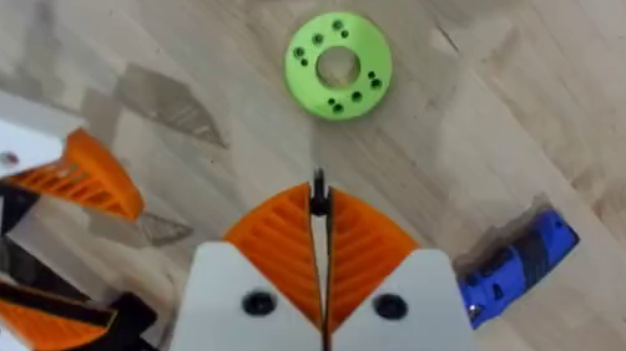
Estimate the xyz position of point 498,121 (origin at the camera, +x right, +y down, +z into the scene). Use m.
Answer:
(0.164, -0.048, 0.405)

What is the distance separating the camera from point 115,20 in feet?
1.283

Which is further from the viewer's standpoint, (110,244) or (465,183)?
(110,244)

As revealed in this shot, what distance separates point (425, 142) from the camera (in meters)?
0.415

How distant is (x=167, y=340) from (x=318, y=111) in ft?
1.035

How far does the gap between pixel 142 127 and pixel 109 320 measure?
0.184 metres

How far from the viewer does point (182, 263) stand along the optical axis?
1.551 feet

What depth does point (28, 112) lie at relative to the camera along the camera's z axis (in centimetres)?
24.4

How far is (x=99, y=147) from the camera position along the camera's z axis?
0.258m

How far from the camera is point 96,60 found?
1.325 feet

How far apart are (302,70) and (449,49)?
0.410 ft

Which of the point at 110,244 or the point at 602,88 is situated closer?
the point at 602,88

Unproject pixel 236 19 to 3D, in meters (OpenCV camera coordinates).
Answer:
(-0.064, -0.131, 0.385)

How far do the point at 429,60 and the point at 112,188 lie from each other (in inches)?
10.68

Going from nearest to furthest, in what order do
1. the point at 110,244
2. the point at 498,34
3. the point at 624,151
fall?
the point at 498,34 < the point at 624,151 < the point at 110,244

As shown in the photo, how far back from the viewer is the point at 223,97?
41.0 centimetres

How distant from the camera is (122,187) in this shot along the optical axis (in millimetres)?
259
